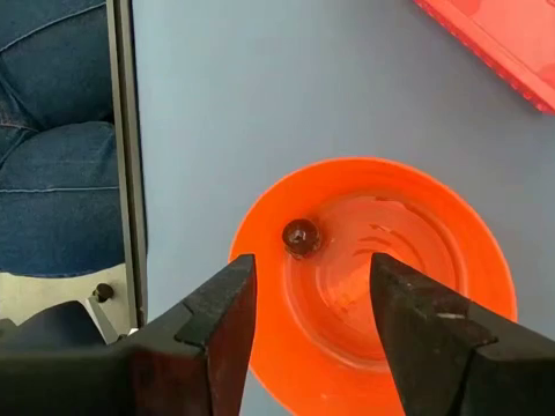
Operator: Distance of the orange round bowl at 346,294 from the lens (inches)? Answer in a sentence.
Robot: It's 7.7 in away.
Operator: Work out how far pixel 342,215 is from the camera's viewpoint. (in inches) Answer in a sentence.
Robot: I'd estimate 7.6 in.
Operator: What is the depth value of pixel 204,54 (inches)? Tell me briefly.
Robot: Around 8.9 in.
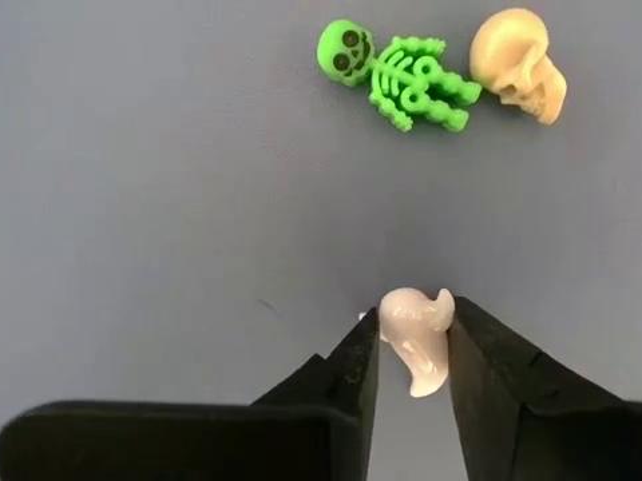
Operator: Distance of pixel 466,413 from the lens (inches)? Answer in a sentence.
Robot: It's 3.0 in away.
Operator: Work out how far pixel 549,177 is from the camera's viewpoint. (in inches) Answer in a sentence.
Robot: I'd estimate 3.9 in.
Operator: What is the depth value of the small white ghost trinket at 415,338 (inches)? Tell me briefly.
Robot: Around 3.9 in.
